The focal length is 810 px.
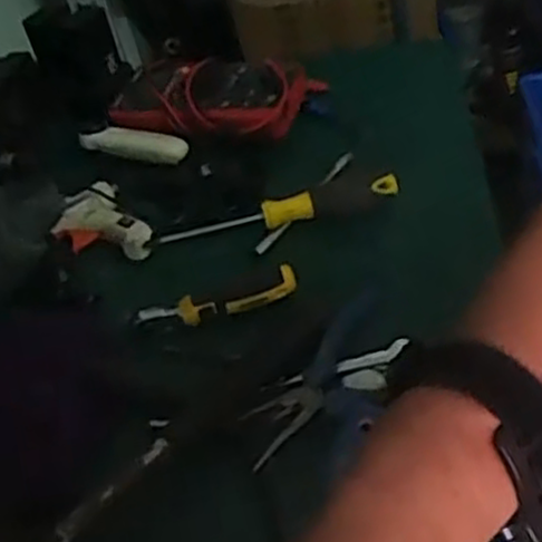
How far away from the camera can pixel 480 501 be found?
0.241 m

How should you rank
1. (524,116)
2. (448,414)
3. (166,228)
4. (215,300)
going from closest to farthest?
(448,414)
(215,300)
(166,228)
(524,116)

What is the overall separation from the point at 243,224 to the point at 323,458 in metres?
0.233

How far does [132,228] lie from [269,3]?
972 millimetres

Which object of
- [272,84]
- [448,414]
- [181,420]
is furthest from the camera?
[272,84]

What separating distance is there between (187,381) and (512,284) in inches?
12.73

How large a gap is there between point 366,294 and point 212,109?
0.885ft

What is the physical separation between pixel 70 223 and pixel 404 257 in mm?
288

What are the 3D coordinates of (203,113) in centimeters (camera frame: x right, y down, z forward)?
(-6.5, -15.2, 77.3)

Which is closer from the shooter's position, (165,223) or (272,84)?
(165,223)

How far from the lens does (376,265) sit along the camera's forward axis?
0.611 meters

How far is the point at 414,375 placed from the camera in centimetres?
27.5

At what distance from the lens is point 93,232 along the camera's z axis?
2.286ft

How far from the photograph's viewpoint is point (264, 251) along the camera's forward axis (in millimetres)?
650

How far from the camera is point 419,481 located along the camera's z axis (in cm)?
23.9

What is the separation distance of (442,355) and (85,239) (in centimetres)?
47.2

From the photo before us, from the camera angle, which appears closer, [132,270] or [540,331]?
[540,331]

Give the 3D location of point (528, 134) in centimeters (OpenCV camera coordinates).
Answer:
(56.2, -29.7, 171.6)

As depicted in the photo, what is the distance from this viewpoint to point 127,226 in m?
0.680

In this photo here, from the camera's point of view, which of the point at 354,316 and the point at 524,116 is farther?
the point at 524,116

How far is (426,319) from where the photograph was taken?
56.8cm

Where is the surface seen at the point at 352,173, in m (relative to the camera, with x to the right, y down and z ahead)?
(0.071, -0.084, 0.689)

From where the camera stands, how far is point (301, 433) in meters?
0.515
